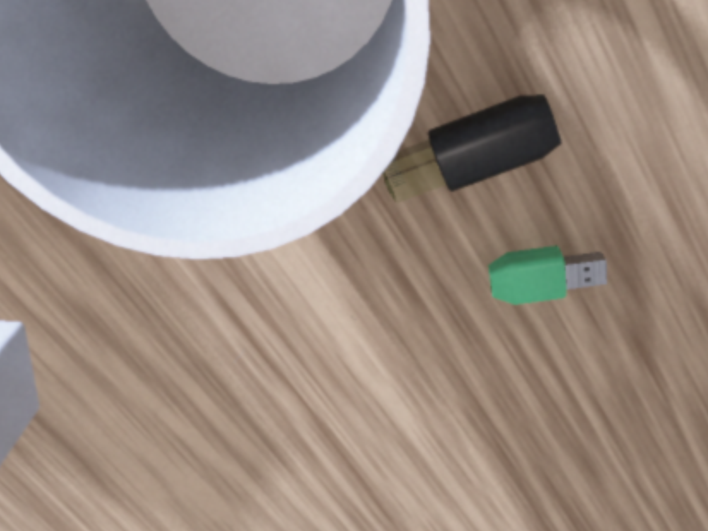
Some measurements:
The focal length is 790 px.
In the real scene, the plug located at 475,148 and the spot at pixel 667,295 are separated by 3.3 in, point to point.
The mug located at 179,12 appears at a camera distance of 7.8 in.
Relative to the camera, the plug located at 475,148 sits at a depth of 8.0 in.
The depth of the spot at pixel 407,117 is 4.5 in.
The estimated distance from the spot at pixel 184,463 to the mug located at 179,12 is 5.9 in.
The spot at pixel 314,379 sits 10.1 in from the camera.
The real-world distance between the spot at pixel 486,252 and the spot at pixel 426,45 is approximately 5.0 in.
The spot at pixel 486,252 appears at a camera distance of 9.1 in.
